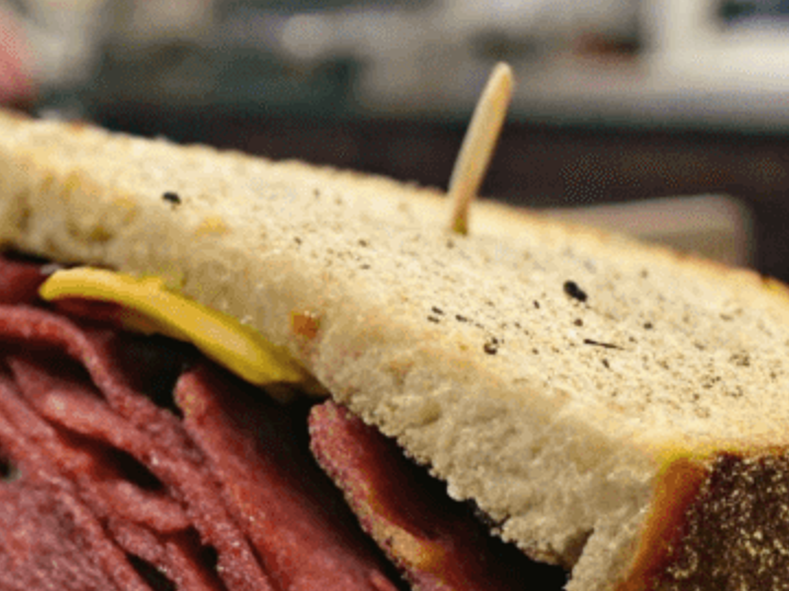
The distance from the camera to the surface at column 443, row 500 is 30 centimetres.
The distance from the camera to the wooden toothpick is 33 centimetres.
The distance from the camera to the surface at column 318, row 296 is 30 centimetres.
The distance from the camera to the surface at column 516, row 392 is 29 centimetres.
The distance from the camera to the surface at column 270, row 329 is 31 centimetres.
